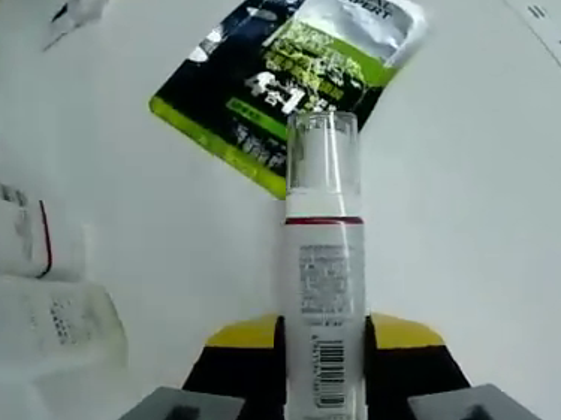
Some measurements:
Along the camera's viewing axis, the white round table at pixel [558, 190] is 133 millimeters out.
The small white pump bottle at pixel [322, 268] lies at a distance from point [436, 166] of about 88 millimeters.
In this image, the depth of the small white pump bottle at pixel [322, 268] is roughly 104 millimeters.
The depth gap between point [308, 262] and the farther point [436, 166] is 41 millimeters.
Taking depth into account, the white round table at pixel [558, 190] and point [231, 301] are 192 millimeters apart.
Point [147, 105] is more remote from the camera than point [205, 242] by 23 millimeters.
